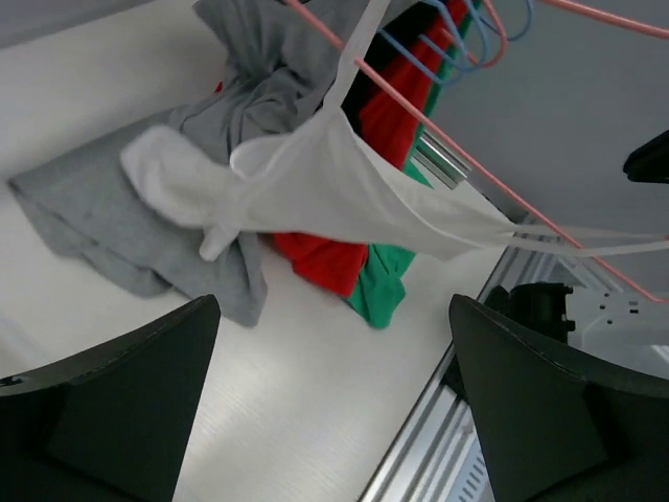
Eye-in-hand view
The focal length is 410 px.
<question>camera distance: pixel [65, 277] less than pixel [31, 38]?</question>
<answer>yes</answer>
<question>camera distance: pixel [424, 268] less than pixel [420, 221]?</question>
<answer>no</answer>
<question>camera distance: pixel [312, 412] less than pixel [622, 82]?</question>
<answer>yes</answer>
